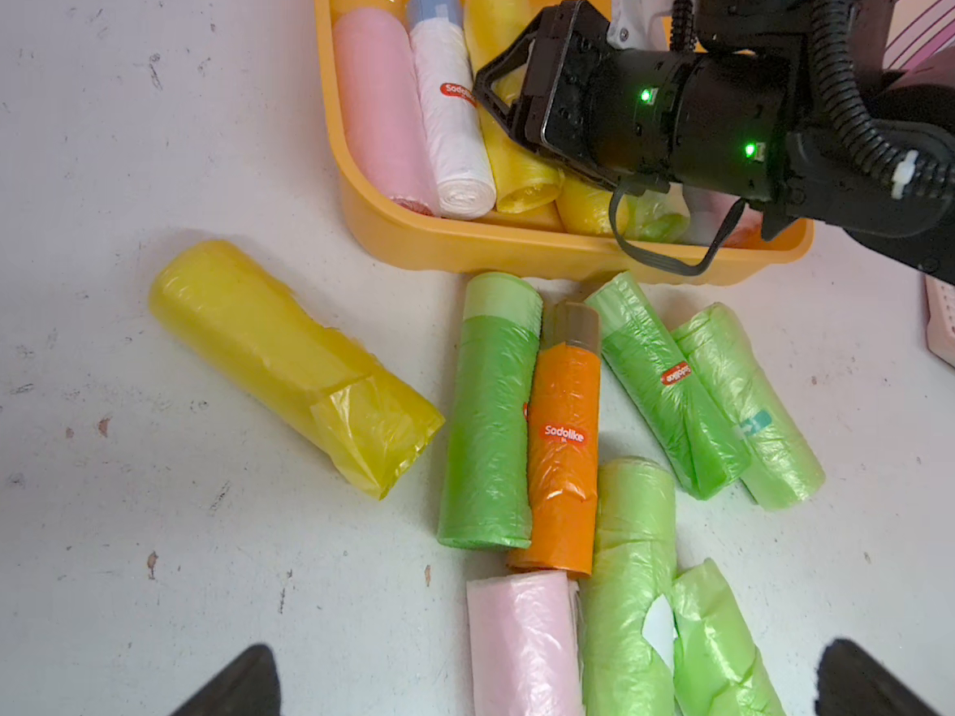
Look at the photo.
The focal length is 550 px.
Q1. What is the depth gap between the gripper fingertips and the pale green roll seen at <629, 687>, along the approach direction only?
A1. 4.2 inches

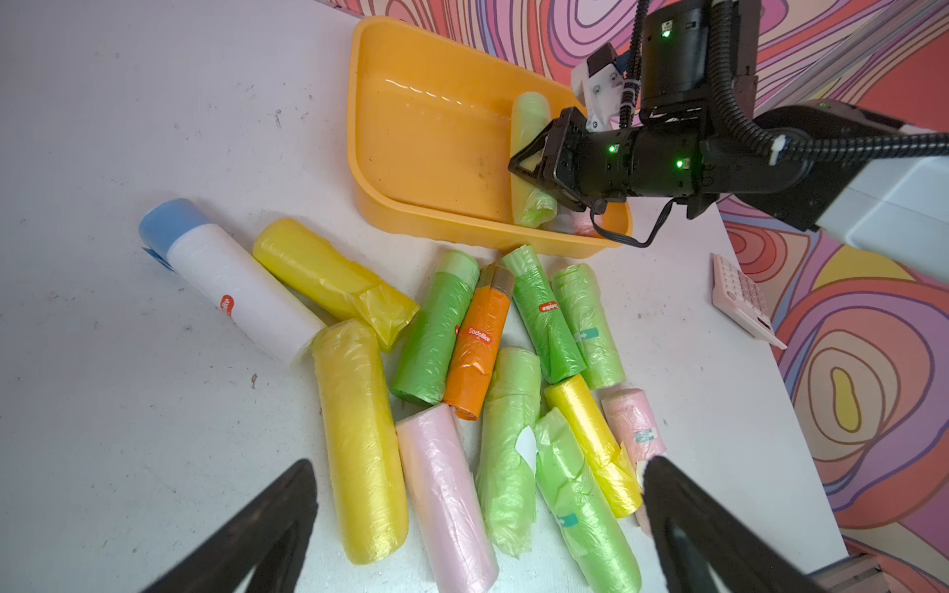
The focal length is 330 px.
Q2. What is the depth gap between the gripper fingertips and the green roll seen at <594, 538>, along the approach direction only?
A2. 4.2 inches

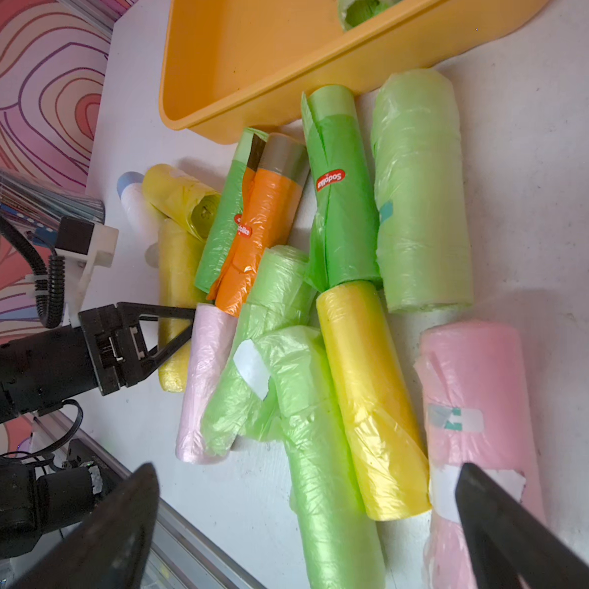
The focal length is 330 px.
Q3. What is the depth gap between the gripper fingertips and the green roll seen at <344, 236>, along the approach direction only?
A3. 6.2 inches

